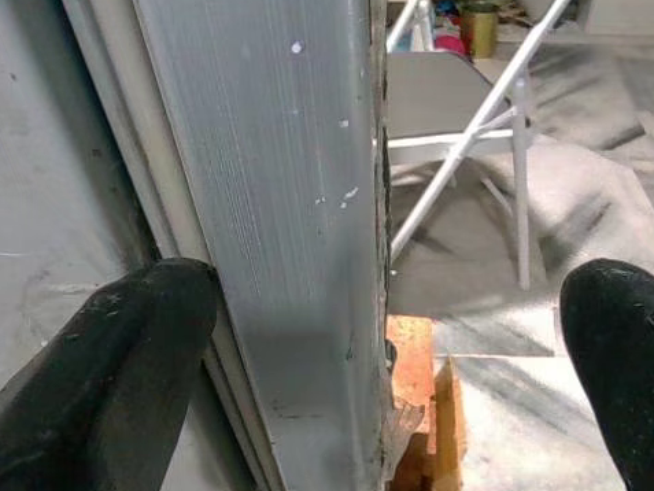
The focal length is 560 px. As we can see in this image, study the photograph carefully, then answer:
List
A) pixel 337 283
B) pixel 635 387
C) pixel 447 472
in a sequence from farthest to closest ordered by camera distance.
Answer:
pixel 447 472 > pixel 337 283 > pixel 635 387

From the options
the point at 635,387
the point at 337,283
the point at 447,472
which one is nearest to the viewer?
the point at 635,387

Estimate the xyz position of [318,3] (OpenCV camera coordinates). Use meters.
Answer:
(-0.001, -0.034, 0.079)

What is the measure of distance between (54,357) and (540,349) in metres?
0.983

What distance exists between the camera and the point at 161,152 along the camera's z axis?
94mm

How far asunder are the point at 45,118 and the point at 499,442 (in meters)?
0.918

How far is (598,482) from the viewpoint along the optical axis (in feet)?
2.745

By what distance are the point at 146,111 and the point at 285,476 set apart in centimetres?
12.4

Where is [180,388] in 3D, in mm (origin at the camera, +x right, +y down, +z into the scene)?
(-23, 22, 88)

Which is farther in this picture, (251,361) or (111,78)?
(251,361)

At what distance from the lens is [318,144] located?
0.302ft

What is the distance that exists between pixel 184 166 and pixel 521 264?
0.954 m

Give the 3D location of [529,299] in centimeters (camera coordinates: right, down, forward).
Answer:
(36.5, 9.7, 98.6)

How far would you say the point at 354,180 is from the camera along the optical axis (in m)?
0.098

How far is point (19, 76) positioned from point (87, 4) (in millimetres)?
17

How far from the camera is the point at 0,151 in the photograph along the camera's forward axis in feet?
0.310

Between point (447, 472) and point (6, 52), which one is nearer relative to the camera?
point (6, 52)

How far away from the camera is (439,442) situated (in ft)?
2.810

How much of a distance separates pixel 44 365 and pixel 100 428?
0.45 inches

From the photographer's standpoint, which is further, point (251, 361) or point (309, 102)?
point (251, 361)

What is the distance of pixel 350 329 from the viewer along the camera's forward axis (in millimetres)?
123

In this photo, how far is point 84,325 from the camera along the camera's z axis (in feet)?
0.243

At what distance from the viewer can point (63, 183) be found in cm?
9.8
